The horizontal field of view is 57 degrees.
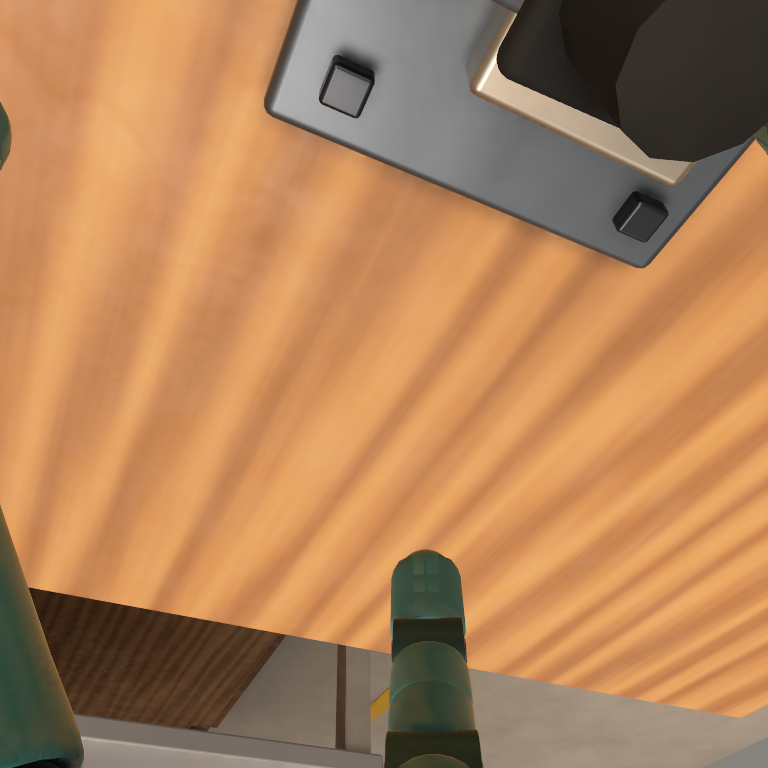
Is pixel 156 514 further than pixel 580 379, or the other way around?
pixel 156 514

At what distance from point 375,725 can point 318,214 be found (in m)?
2.80

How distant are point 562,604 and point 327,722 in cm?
245.4

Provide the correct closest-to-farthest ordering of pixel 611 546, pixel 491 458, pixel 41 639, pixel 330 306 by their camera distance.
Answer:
pixel 41 639 → pixel 330 306 → pixel 491 458 → pixel 611 546

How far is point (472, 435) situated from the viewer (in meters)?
0.41

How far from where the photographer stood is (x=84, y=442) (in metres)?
0.41

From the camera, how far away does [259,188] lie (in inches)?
11.77

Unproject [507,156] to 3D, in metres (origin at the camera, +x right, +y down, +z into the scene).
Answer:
(0.048, -0.089, 0.277)

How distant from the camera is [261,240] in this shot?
317 millimetres

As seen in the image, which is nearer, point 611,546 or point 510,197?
point 510,197

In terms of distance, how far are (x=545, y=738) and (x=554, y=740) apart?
0.157ft

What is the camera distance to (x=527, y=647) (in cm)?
60.0

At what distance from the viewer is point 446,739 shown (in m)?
0.14

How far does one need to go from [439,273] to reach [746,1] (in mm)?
242

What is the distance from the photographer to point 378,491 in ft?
1.46

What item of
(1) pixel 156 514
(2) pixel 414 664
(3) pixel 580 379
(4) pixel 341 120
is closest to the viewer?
(2) pixel 414 664

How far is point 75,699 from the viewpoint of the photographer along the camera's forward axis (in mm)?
2301

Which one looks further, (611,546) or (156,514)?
(611,546)

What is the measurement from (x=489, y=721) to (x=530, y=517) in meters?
2.59

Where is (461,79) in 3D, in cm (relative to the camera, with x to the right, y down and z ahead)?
(2.8, -11.0, 25.6)

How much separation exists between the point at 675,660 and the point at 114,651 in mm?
1867

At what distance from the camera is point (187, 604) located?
0.54m

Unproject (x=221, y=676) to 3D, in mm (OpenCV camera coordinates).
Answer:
(-505, 910, 2210)
